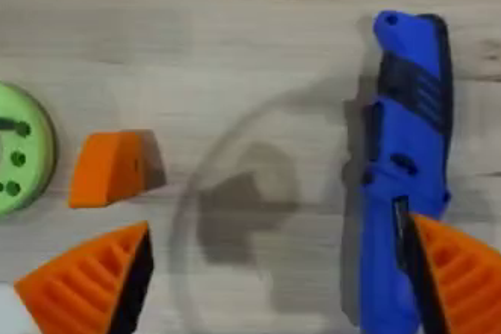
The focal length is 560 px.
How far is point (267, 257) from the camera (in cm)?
37.6
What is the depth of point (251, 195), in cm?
37.2
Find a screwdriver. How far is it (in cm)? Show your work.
Position in the image: (410, 110)
Endpoints: (361, 194), (447, 198)
Apparent size = √((447 - 361)² + (198 - 194)²) = 86 px
Real size ≈ 5.2 cm
Distance = focal length · real size / apparent size = 560 · 5.2 / 86 = 33.9 cm
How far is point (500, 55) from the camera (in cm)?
36.0
